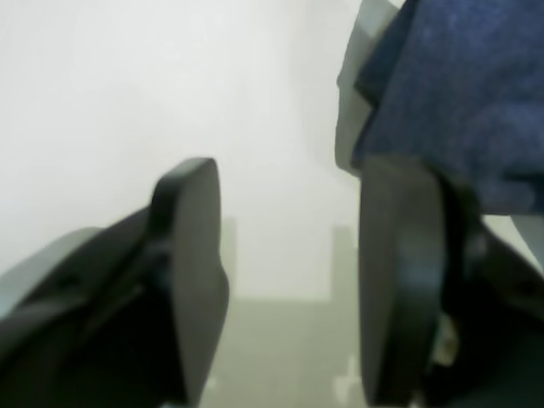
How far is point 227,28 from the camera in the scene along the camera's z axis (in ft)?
0.58

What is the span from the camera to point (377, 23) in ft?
0.64

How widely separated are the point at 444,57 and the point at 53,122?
0.11m

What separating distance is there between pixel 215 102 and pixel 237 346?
0.07 m

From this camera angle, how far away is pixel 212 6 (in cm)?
17.6

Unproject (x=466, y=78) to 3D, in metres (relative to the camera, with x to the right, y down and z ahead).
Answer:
(0.058, -0.037, 0.170)

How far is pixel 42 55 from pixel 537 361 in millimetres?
143

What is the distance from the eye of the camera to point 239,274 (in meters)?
0.18

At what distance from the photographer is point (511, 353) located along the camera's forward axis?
7.7 centimetres

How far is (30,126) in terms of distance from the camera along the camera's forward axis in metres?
0.16

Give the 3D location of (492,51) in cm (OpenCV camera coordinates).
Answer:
(6.5, -4.5, 16.9)

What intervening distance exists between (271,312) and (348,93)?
0.07m

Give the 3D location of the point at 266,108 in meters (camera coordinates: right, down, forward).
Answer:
(-0.001, -0.029, 0.182)

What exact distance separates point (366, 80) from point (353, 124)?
0.053 feet

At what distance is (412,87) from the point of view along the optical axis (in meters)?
0.17

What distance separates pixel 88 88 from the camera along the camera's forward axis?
6.48 inches

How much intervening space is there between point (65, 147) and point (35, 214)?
0.02m

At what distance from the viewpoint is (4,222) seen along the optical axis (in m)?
0.16
